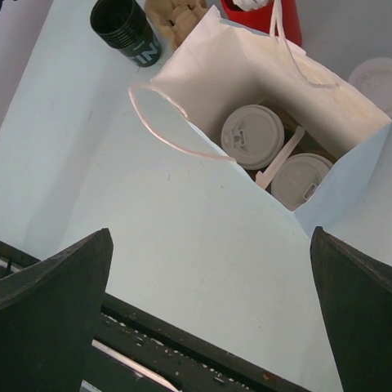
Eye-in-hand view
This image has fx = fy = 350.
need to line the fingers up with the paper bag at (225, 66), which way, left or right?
The answer is right.

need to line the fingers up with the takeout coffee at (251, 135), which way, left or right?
The answer is right.

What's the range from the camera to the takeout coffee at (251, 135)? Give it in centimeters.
Its depth is about 49.1 cm.

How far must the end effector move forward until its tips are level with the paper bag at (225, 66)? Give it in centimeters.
About 31.8 cm, forward only.

